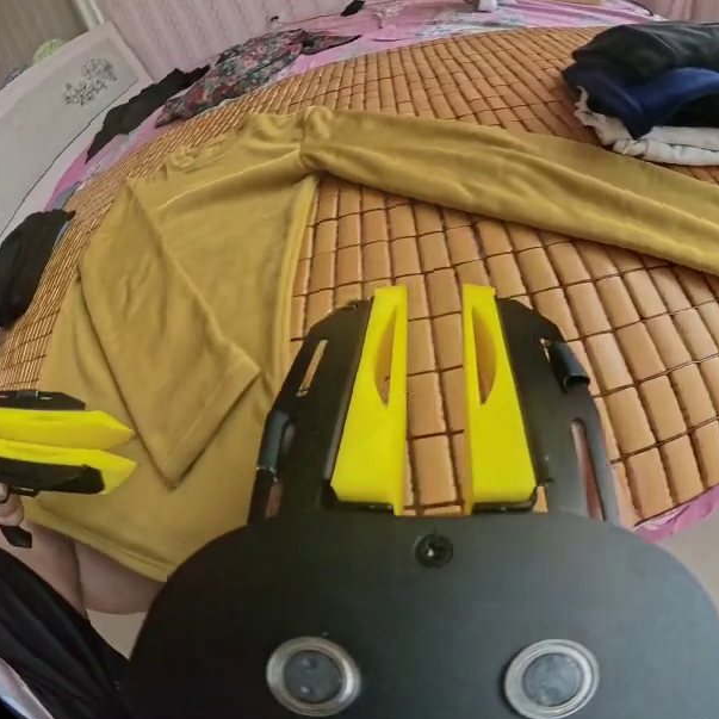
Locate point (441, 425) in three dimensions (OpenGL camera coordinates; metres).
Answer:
(0.048, -0.041, -0.199)

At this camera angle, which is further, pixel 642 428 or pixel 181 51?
pixel 181 51

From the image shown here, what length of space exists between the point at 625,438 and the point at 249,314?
11.69 inches

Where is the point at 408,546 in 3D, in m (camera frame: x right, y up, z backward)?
(0.007, -0.031, -0.052)

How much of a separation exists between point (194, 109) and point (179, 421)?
816 millimetres

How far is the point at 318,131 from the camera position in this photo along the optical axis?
39.0 centimetres

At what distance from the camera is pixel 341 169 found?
31.4cm

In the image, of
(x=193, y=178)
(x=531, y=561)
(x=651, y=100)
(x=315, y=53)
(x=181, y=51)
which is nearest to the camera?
(x=531, y=561)

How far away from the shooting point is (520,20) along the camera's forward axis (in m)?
0.46

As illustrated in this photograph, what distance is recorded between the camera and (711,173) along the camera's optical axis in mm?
169

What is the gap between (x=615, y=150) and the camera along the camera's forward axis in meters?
0.21

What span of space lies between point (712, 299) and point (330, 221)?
1.113ft

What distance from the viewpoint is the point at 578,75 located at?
234mm

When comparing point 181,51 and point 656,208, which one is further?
point 181,51

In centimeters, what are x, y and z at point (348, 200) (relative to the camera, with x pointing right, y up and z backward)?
(-1.5, 15.5, -30.8)

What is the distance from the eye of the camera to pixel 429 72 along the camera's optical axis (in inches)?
15.98

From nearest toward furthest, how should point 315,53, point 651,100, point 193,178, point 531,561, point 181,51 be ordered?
point 531,561 < point 651,100 < point 193,178 < point 315,53 < point 181,51

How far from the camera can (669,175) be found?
0.601 feet

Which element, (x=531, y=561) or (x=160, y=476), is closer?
(x=531, y=561)

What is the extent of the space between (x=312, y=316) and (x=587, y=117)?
1.185 ft

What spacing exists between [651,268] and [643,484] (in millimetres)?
158

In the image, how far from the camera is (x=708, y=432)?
12.8 centimetres

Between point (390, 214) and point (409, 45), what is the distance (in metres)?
0.57
